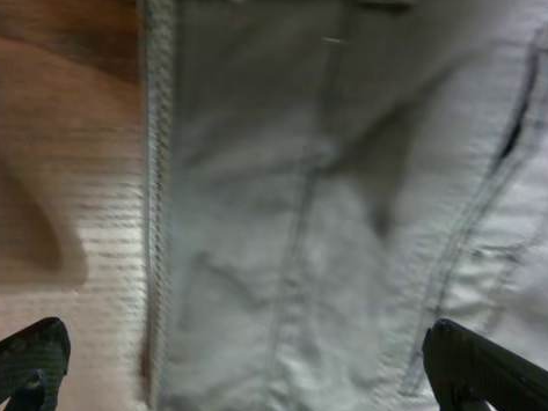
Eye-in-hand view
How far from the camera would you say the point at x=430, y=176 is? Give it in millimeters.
124 mm

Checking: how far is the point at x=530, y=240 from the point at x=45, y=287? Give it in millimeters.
164 mm

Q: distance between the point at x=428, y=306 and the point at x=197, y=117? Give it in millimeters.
103 mm

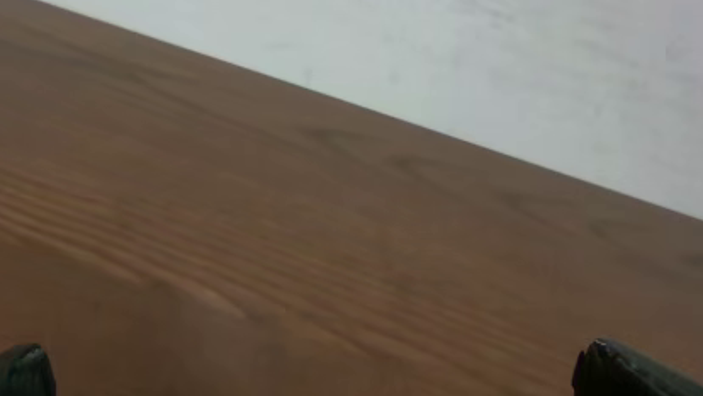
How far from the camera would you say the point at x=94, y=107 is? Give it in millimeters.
450 mm

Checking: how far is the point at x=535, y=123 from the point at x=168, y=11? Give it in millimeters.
417 mm

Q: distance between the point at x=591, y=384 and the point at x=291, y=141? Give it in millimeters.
430 mm

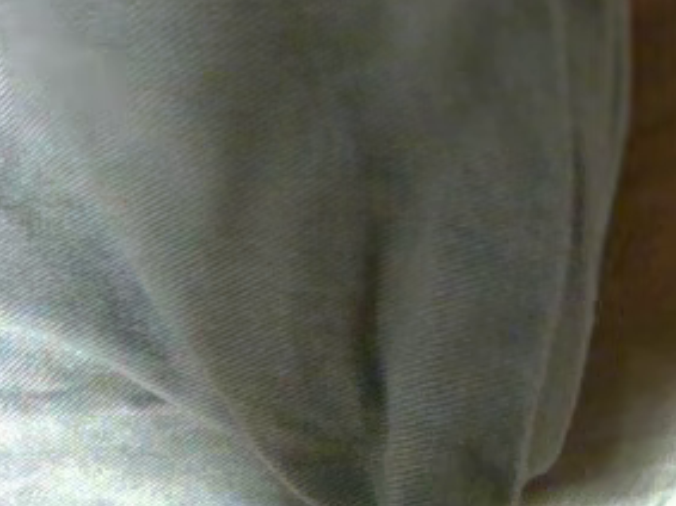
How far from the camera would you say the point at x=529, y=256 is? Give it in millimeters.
82 mm

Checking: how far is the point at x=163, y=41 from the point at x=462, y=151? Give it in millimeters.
34 mm

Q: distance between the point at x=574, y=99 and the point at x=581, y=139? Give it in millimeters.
4 mm

